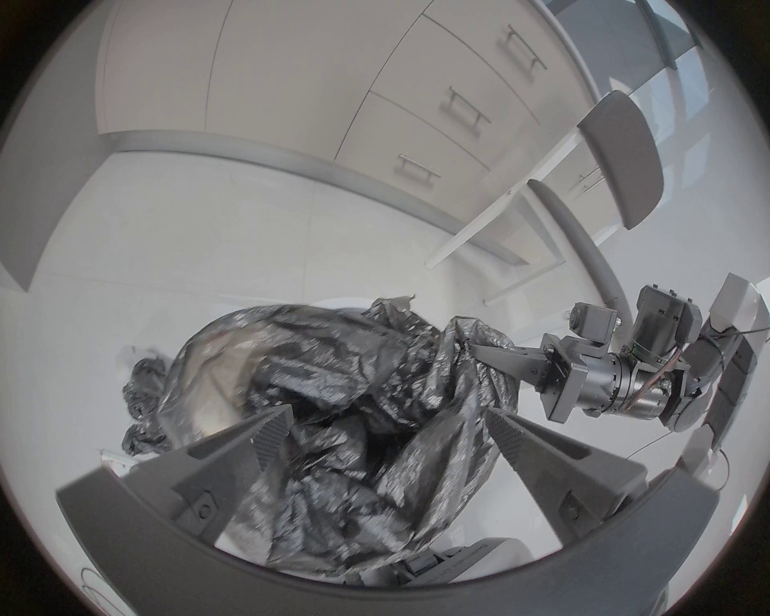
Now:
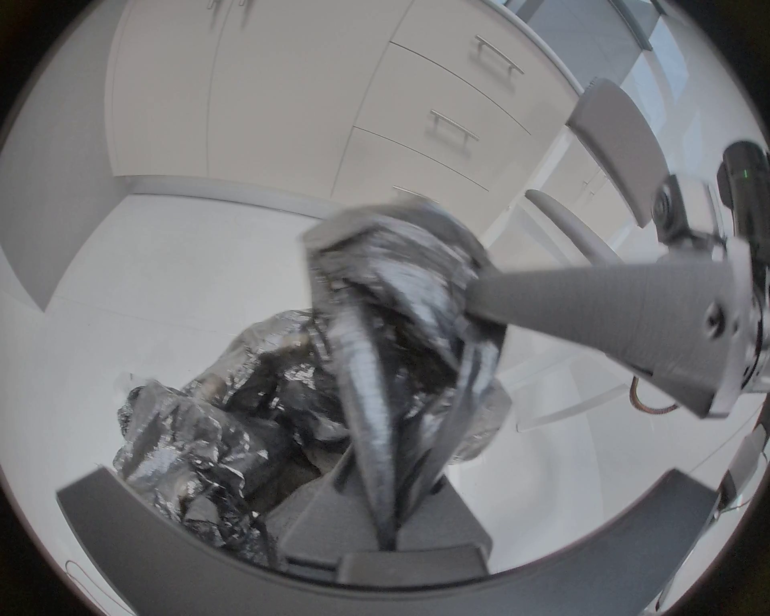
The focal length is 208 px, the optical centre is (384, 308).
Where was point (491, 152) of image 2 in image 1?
[499, 135]
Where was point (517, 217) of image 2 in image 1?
[517, 202]
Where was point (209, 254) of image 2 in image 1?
[205, 214]
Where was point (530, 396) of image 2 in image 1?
hidden
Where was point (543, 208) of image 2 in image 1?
[544, 201]
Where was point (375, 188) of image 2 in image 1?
[381, 155]
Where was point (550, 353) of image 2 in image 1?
[537, 329]
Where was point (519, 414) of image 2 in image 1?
hidden
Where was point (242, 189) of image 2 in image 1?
[239, 146]
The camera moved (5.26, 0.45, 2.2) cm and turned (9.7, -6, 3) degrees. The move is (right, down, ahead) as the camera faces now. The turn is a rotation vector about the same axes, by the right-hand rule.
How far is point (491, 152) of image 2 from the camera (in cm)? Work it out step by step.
Match in image 1: (499, 135)
Lens distortion: too large to triangulate
Estimated depth ≈ 46.6 cm
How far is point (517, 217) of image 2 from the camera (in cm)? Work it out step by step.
Match in image 1: (517, 202)
Lens distortion: too large to triangulate
Estimated depth ≈ 40.9 cm
